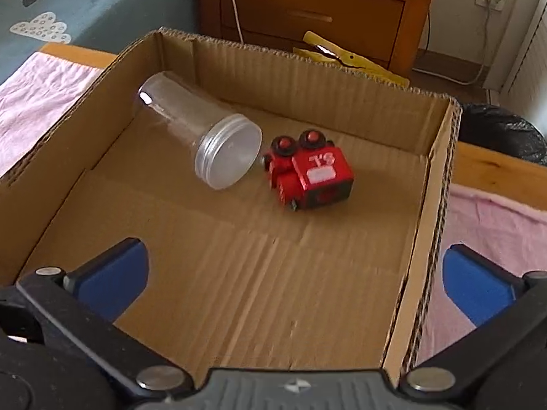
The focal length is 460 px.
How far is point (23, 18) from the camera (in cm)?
65.0
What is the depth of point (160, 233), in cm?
29.6
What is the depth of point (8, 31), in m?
0.627
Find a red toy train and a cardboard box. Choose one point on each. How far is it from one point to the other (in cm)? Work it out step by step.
Red toy train: pixel (311, 174), depth ≈ 30.7 cm
Cardboard box: pixel (252, 282), depth ≈ 27.7 cm
Offset across the image ≈ 7.6 cm
Depth offset = 30.7 - 27.7 = 3.0 cm
Total distance = √(offset across the image² + depth offset²) = √(7.6² + 3.0²) = 8.2 cm
